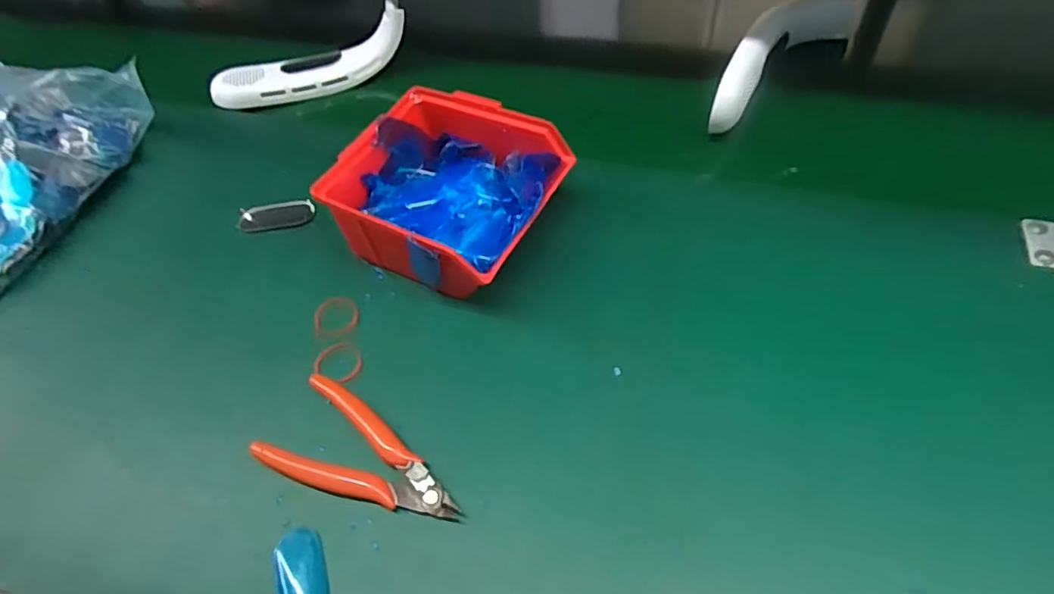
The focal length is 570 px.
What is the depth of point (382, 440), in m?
0.31
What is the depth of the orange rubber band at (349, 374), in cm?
36.0
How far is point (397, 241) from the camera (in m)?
0.36
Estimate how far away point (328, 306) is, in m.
0.38
